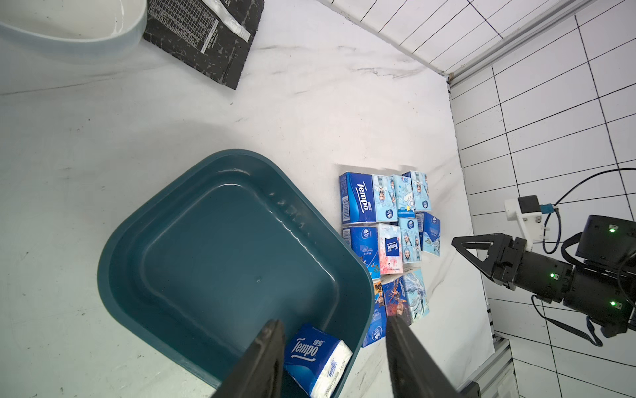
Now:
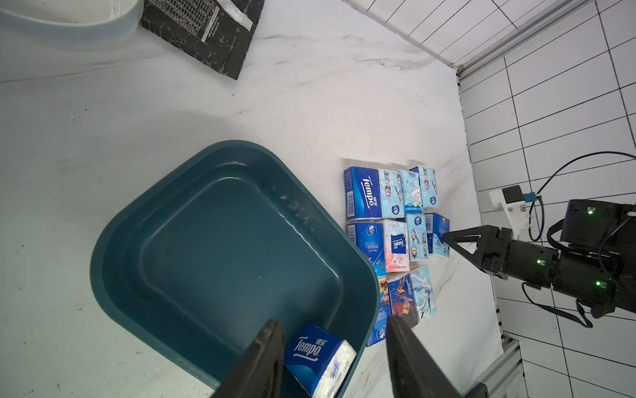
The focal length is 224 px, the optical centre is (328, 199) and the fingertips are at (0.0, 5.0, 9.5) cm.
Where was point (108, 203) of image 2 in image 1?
[111, 210]
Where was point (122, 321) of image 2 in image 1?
[128, 325]
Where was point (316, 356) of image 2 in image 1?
[313, 356]
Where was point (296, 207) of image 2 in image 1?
[293, 212]
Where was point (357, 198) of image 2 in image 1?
[352, 202]
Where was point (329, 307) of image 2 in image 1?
[325, 309]
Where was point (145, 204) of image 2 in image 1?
[150, 211]
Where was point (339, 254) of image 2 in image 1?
[335, 258]
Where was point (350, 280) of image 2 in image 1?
[346, 283]
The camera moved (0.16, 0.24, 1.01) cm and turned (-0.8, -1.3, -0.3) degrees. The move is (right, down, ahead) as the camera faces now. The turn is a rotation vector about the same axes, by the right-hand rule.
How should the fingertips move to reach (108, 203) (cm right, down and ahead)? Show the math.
Same point in image 1: (111, 210)
Lens distortion: small
With the camera's turn undone = (111, 210) rotated by (0.8, 1.3, 0.3) degrees = (121, 206)
Disparity in x = 121 - 108 = 13 px
Pixels from centre = 121 - 328 = -207 px
Depth = (focal length * move right - pixels from centre * move ahead) / disparity = (224 * 0.16 - (-207) * 1.01) / 13 = (35.84 - (-209.07)) / 13 = 244.91 / 13 = 18.8 cm
Right of the camera = (x - centre x) * depth / focal length = (108 - 328) * 18.8 / 224 = -18.5 cm
Down from the camera = (y - centre y) * depth / focal length = (203 - 199) * 18.8 / 224 = 0.3 cm
Offset = (right, down, depth) - fingertips = (-18.5, 0.3, 18.8) - (0.0, 5.0, 9.5) = (-18.5, -4.7, 9.3) cm
Would closing now pinch that exact spot? no
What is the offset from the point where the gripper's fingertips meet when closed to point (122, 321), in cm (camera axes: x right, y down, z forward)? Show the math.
Same point in image 1: (128, 325)
Lens distortion: small
With the camera's turn undone = (128, 325) rotated by (0.8, 1.3, 0.3) degrees = (138, 318)
Disparity in x = 138 - 122 = 16 px
Pixels from centre = 138 - 328 = -190 px
Depth = (focal length * move right - pixels from centre * move ahead) / disparity = (224 * 0.16 - (-190) * 1.01) / 16 = (35.84 - (-191.9)) / 16 = 227.74 / 16 = 14.2 cm
Right of the camera: about -13.1 cm
Down from the camera: about 7.3 cm
Offset = (right, down, depth) - fingertips = (-13.1, 7.3, 14.2) - (0.0, 5.0, 9.5) = (-13.1, 2.3, 4.7) cm
Would closing now pinch that exact spot? no
